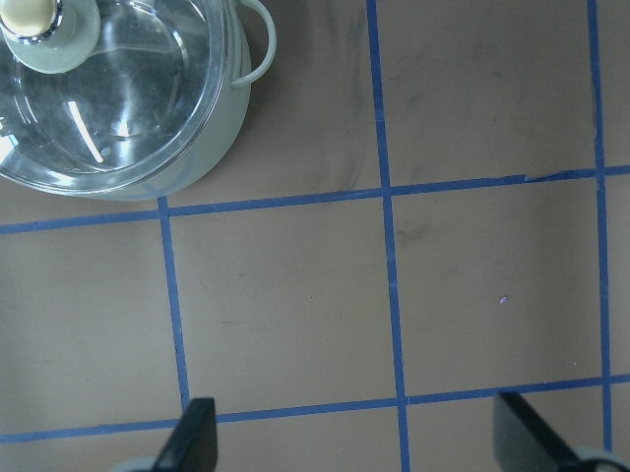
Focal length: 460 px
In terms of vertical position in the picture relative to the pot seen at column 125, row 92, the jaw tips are further down.
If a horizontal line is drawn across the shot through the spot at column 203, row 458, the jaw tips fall above it.
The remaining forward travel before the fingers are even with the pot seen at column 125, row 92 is 275 millimetres.
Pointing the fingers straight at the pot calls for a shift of 190 millimetres left and 166 millimetres up.
